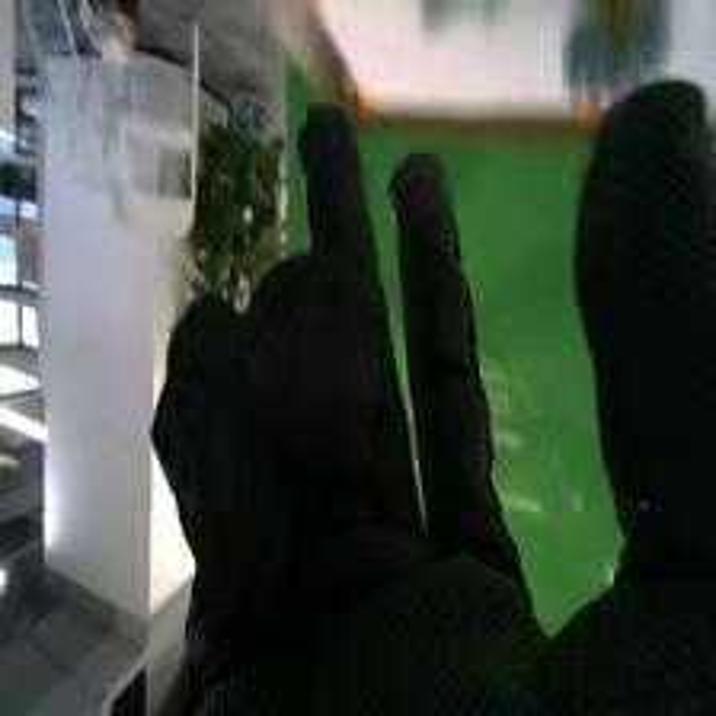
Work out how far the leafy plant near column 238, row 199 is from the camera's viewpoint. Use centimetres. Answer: The depth is 263.9 centimetres.
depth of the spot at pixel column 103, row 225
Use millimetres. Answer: I'd estimate 2401 millimetres.
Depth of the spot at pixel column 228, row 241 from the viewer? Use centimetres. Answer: That's 264.0 centimetres.
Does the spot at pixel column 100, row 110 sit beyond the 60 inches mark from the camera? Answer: yes
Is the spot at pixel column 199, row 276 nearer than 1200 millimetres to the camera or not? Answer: no
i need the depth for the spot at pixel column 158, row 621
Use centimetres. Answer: Maybe 254.5 centimetres.
